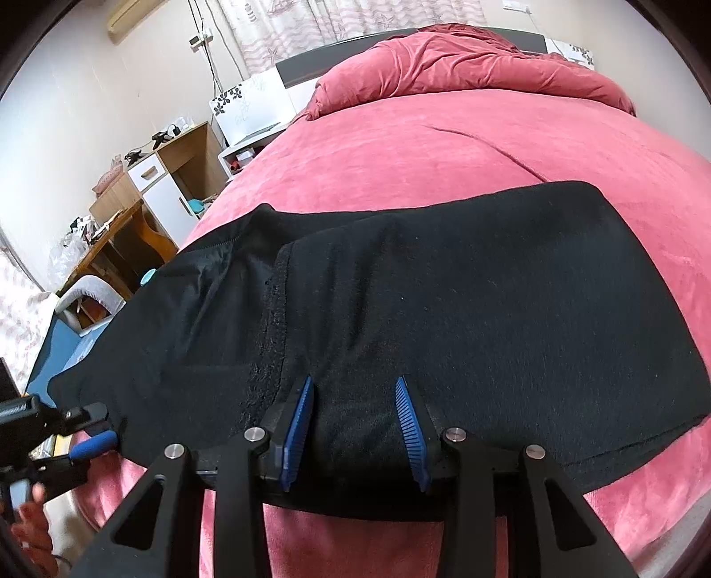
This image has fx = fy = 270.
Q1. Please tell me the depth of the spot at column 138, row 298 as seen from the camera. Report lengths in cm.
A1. about 26.0 cm

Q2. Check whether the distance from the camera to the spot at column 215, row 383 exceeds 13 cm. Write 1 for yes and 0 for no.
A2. 1

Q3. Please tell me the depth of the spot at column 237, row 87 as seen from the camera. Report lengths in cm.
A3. about 124.2 cm

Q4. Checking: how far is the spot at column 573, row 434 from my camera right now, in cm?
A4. about 7.4 cm

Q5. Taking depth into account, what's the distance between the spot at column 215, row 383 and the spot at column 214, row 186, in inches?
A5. about 88.0 in

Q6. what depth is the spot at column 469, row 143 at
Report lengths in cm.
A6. about 30.7 cm

